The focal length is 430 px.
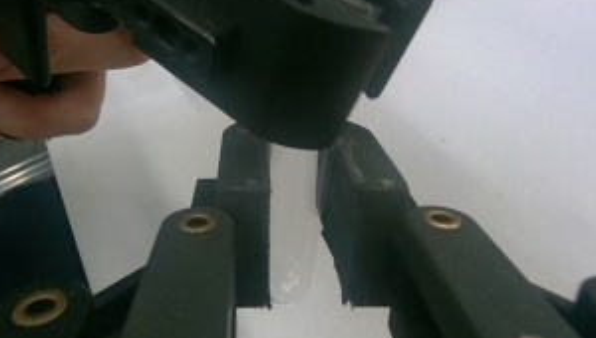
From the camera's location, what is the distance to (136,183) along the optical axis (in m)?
0.26

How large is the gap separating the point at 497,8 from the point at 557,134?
5.41 inches

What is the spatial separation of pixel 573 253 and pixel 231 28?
210 millimetres

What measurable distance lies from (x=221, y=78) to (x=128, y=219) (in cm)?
19.9

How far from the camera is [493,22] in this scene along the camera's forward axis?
33.4cm

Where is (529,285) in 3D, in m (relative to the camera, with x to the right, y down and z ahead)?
(0.031, 0.016, 0.061)

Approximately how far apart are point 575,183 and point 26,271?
32.5 centimetres

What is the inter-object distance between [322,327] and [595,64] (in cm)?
24.9

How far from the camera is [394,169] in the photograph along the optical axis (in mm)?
84

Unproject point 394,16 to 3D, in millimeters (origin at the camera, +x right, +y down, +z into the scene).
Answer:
(16, -26, 74)

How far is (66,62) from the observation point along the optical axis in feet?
0.40

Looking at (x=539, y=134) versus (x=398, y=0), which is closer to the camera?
(x=398, y=0)

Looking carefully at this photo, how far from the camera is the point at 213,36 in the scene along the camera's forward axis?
60mm

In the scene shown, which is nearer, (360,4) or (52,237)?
(360,4)

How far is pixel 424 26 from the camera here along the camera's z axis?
33.8cm

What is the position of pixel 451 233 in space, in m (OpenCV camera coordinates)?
(0.025, 0.010, 0.073)

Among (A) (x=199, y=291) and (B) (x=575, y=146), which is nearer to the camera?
(A) (x=199, y=291)

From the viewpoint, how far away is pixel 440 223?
0.08 m

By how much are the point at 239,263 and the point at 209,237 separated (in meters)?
0.01

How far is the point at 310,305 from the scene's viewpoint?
0.20 m

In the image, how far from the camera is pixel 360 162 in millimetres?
86

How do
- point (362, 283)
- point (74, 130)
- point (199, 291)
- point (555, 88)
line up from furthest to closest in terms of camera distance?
1. point (555, 88)
2. point (74, 130)
3. point (362, 283)
4. point (199, 291)

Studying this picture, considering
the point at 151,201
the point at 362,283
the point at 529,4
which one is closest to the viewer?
the point at 362,283
